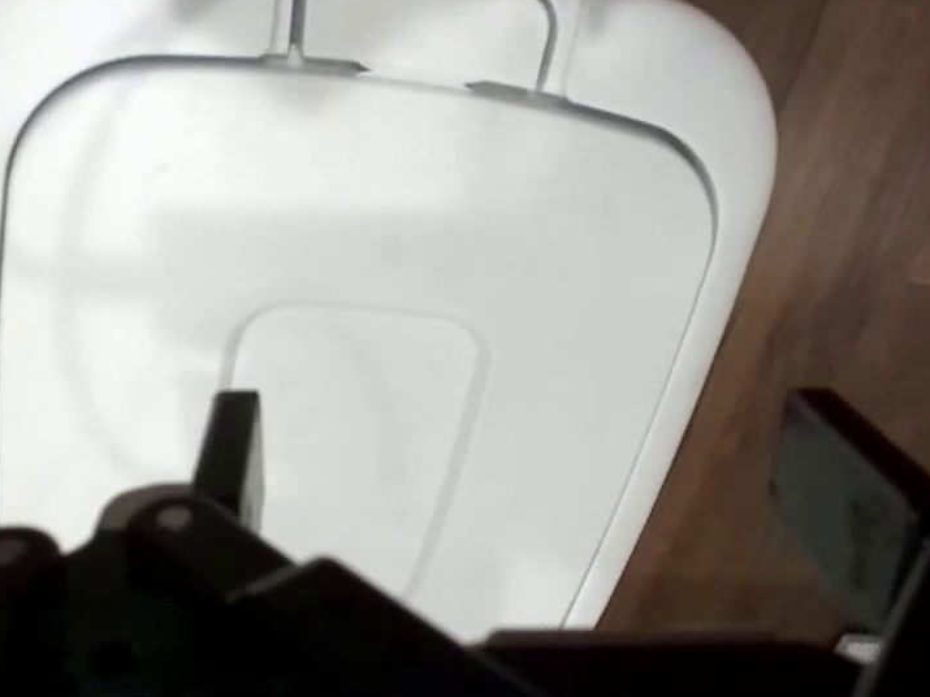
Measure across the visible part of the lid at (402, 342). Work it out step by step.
Actual size: about 26.7 cm
Endpoints: (1, 251), (657, 401)
Size in pixels = sqrt((657 - 1)^2 + (401 - 251)^2) = 673 px
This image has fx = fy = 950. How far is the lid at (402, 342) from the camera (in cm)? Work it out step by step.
Depth = focal length * actual size / size in pixels = 950 * 26.7 / 673 = 37.7 cm
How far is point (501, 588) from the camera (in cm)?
44.6
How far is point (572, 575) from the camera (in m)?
0.452
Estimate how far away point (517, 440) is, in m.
0.400
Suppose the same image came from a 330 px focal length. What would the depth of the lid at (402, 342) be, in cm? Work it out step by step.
Depth = focal length * actual size / size in pixels = 330 * 26.7 / 673 = 13.1 cm
